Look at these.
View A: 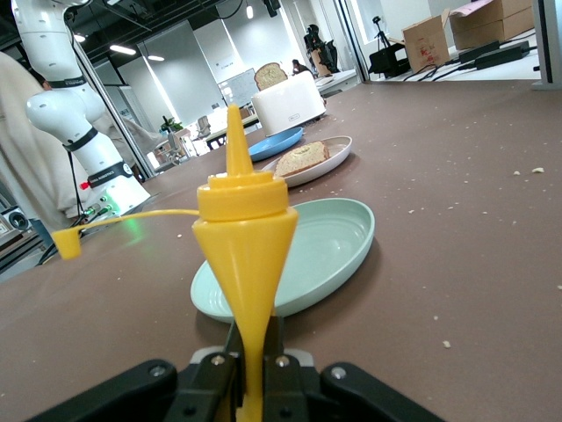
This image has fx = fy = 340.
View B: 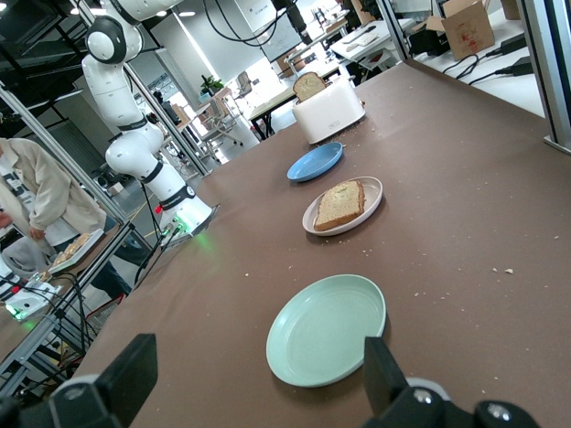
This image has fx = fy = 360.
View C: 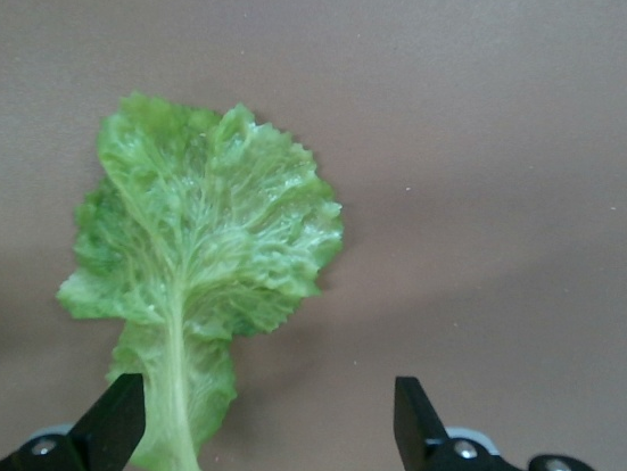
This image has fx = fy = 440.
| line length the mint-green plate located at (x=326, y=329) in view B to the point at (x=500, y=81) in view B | 821 millimeters. |
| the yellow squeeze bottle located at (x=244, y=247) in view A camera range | 132 millimeters. |
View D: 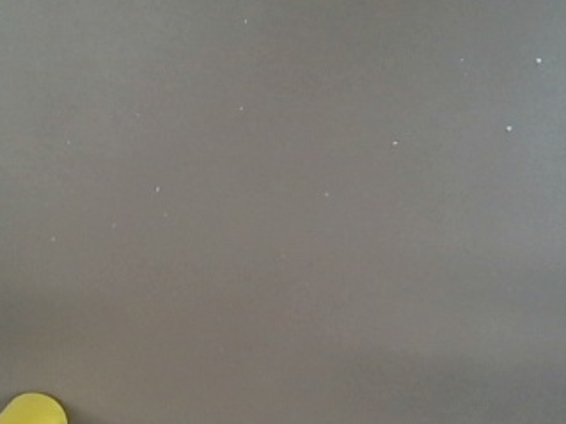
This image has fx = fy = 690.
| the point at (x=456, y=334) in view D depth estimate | 473 millimeters. |
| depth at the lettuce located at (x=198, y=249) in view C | 187 millimeters. |
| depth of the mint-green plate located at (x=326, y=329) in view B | 544 millimeters. |
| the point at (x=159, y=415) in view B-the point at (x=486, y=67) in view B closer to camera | The point at (x=159, y=415) in view B. |
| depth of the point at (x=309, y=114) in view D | 456 millimeters. |
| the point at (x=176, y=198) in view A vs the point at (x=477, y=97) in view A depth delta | 324 millimeters. |
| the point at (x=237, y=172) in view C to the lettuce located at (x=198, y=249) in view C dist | 37 millimeters. |
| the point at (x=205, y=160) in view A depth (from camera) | 1451 millimeters. |
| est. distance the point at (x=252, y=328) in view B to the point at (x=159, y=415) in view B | 209 millimeters. |
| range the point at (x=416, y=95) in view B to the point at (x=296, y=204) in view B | 578 millimeters. |
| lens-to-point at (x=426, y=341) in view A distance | 207 millimeters. |
